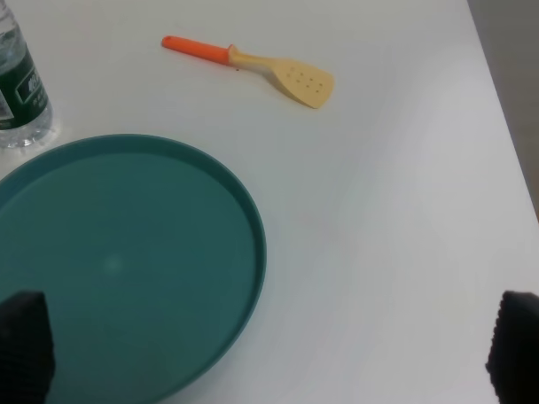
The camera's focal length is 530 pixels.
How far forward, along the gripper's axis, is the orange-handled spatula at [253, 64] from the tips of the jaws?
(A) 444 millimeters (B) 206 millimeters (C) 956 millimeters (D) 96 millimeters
(A) 444 millimeters
